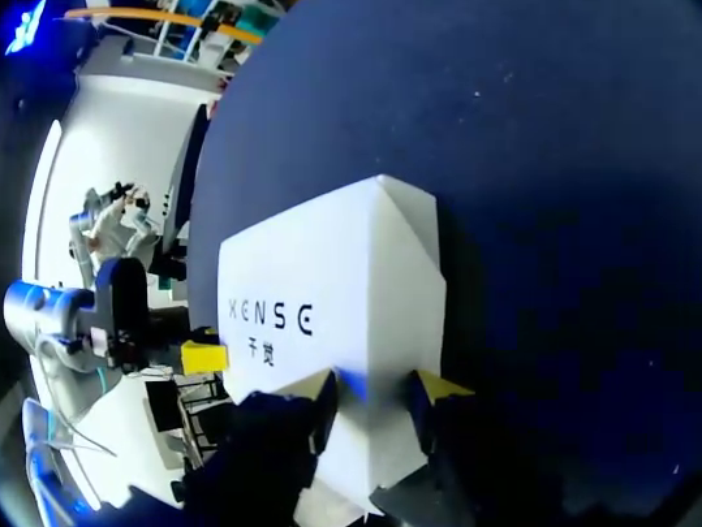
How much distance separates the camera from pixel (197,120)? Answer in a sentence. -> From the lens, pixel (197,120) is about 111.3 cm away.
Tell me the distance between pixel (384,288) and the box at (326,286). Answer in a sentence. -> Taking depth into account, pixel (384,288) and the box at (326,286) are 2.6 cm apart.
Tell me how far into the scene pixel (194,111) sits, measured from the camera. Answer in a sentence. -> Pixel (194,111) appears at a camera distance of 265.5 cm.
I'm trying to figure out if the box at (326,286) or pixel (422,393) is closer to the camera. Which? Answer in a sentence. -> Of the box at (326,286) and pixel (422,393), nearest the camera position is pixel (422,393).
